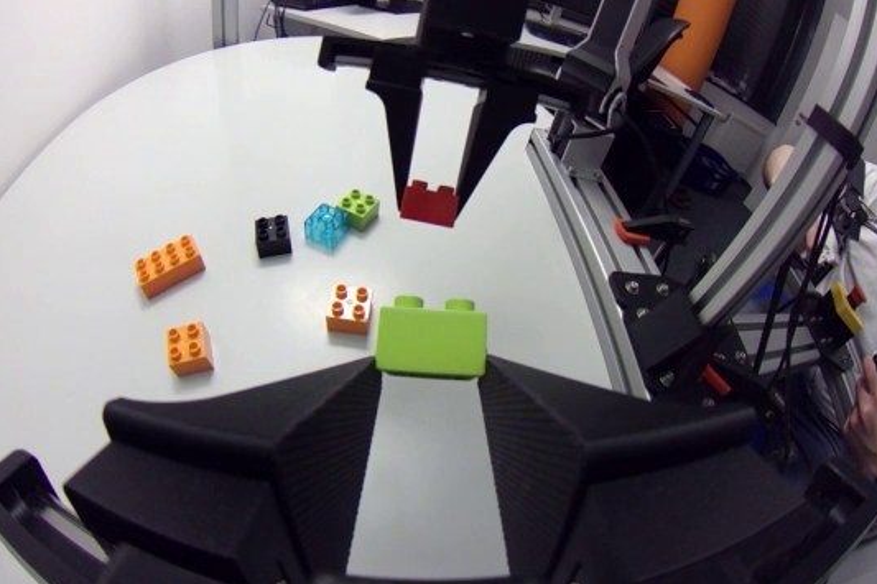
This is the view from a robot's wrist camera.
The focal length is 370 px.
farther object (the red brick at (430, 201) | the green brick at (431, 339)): The red brick
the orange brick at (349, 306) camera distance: 10.7 inches
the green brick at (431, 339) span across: 0.8 inches
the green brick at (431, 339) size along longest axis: 1.3 inches
